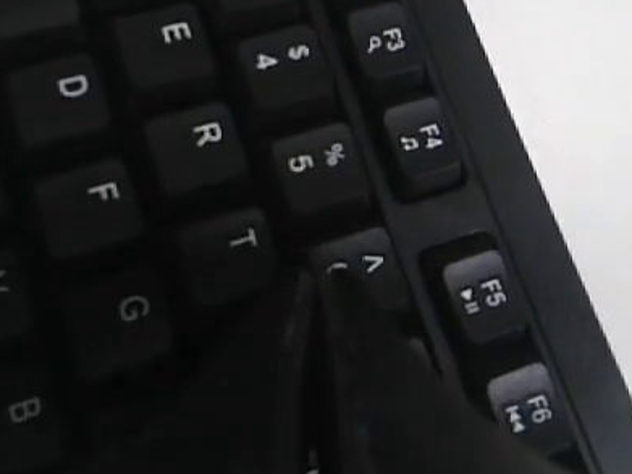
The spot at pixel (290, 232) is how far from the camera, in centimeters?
13.2 centimeters

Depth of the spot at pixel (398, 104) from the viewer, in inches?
5.4 inches

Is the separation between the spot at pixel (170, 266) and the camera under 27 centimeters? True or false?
true

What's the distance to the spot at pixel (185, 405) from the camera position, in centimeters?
7.9 centimeters

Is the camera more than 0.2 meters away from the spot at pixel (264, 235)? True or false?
false

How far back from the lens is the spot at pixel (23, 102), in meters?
0.128 meters

